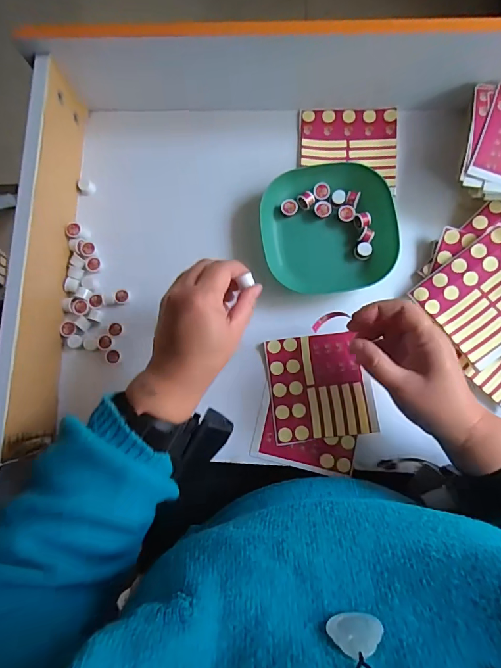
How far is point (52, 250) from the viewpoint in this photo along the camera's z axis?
1.304 feet

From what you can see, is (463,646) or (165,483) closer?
(463,646)

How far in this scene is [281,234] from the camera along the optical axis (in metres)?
0.417

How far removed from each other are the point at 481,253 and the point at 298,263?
18.0cm

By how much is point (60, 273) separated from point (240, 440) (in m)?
0.260

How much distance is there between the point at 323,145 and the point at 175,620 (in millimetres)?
446

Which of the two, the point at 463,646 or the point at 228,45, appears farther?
the point at 228,45

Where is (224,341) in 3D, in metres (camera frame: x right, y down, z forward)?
(-0.021, 0.006, 0.307)

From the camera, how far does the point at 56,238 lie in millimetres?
405

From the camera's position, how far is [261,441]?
396 millimetres

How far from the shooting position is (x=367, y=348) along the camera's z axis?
309 millimetres

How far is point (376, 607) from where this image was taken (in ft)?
0.672

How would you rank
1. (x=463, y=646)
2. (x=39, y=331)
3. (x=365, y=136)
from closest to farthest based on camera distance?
(x=463, y=646) < (x=39, y=331) < (x=365, y=136)

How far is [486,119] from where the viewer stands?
37.3 cm

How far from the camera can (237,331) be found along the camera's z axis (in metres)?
0.325

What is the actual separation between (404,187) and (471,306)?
14.8 cm

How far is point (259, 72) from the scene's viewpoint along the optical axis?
43.6 centimetres

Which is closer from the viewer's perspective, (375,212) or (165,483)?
(165,483)

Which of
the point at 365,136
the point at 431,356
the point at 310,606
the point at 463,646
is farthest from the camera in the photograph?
the point at 365,136

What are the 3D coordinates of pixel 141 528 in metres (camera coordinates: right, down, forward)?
(-0.087, 0.156, 0.309)

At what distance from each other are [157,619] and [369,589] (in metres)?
0.114

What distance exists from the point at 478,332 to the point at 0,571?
1.434ft

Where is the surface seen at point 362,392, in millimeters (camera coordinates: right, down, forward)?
(114, 60, 391)
